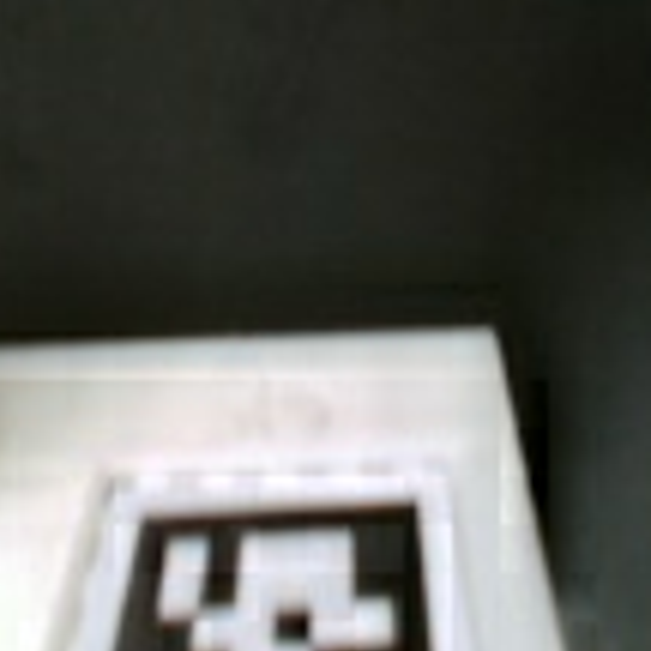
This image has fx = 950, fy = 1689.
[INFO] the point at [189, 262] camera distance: 8.9 centimeters.
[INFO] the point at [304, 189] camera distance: 8.7 centimeters.
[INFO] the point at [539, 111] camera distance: 8.4 centimeters.
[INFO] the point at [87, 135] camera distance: 8.6 centimeters.
